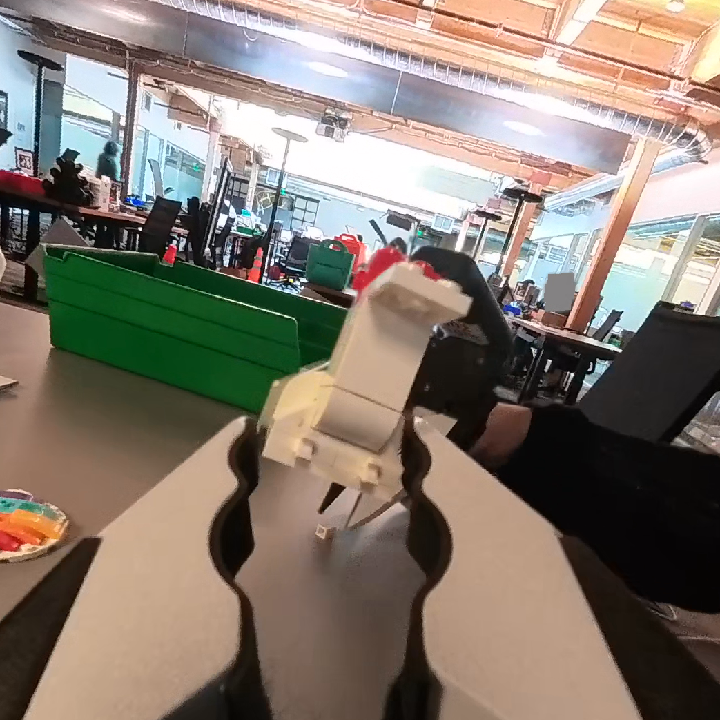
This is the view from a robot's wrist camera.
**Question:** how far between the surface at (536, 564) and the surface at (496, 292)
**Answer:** Approx. 5321 millimetres

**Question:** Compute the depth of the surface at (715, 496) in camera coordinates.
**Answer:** Approx. 386 millimetres

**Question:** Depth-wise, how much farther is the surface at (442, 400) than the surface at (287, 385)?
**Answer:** Approx. 243 millimetres

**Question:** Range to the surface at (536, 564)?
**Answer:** Approx. 84 millimetres

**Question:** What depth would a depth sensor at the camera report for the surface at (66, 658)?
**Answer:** Approx. 64 millimetres

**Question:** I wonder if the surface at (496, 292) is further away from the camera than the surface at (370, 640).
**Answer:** Yes

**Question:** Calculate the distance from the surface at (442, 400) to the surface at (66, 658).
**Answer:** Approx. 338 millimetres

